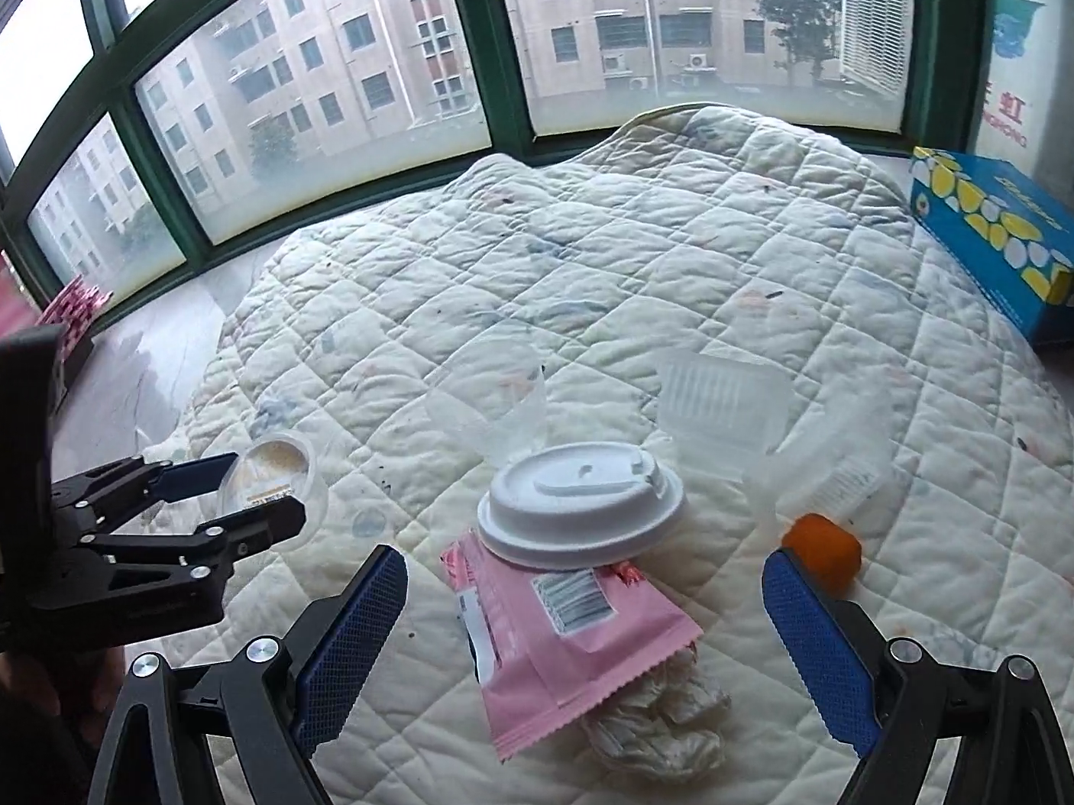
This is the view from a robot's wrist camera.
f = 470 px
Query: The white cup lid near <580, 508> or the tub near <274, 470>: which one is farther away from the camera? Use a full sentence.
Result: Of the white cup lid near <580, 508> and the tub near <274, 470>, the camera is farther from the tub.
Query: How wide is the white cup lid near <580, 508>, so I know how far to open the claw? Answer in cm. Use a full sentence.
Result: The white cup lid near <580, 508> has a width of 8.8 cm.
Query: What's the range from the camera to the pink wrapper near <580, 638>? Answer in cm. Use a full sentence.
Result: The pink wrapper near <580, 638> has a depth from the camera of 14.3 cm.
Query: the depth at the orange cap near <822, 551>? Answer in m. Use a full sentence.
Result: The orange cap near <822, 551> is at a depth of 0.182 m.
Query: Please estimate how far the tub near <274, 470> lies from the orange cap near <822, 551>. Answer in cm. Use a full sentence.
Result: The 3D distance between the tub near <274, 470> and the orange cap near <822, 551> comes to 26.4 cm.
